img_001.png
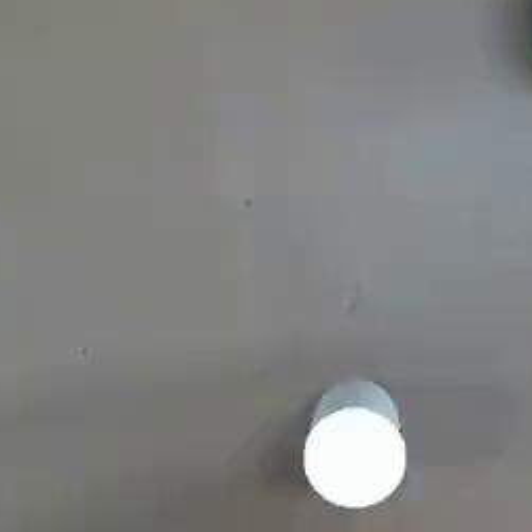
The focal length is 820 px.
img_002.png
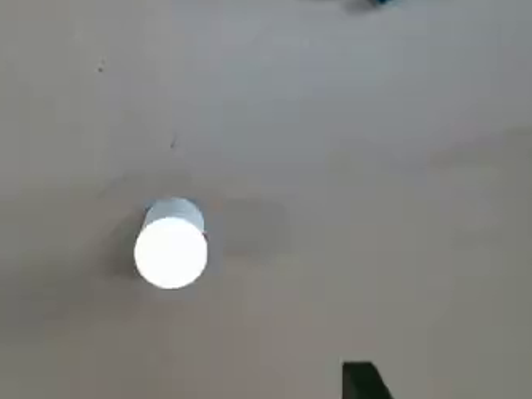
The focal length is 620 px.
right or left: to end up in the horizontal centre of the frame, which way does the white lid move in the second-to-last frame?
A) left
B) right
A
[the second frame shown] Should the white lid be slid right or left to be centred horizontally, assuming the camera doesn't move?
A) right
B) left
A
